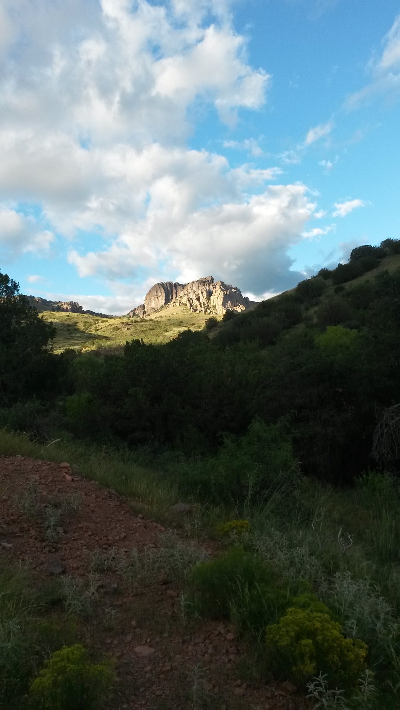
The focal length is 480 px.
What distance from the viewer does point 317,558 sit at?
4809 millimetres

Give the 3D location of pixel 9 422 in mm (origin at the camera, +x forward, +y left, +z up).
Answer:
(10766, 4250, -1517)

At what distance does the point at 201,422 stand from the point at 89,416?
125 inches

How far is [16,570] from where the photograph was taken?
437 centimetres

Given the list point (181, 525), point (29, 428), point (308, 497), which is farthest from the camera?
point (29, 428)

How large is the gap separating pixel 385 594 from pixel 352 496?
14.3 ft

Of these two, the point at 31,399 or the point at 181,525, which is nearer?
the point at 181,525

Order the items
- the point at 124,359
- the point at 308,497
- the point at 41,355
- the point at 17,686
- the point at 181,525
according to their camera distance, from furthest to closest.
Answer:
the point at 41,355
the point at 124,359
the point at 308,497
the point at 181,525
the point at 17,686

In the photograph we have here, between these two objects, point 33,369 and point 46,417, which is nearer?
point 46,417

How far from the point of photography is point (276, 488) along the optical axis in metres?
7.38

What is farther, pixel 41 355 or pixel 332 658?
pixel 41 355

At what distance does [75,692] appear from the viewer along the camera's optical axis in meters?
2.86

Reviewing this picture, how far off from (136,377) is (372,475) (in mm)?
7081

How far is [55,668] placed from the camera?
2.94m

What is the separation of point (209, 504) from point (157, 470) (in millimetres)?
2446

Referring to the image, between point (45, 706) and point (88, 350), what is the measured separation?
43.9 meters

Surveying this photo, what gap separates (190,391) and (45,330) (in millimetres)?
7837

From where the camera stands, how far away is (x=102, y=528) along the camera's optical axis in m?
5.55

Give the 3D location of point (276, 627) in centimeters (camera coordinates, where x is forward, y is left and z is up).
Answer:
(337, -53, -191)

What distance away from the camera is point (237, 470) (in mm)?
7457

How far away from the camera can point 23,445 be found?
8.13 m

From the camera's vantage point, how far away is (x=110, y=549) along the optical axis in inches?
200

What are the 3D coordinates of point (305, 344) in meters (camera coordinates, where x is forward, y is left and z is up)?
(16.16, -3.53, 0.37)
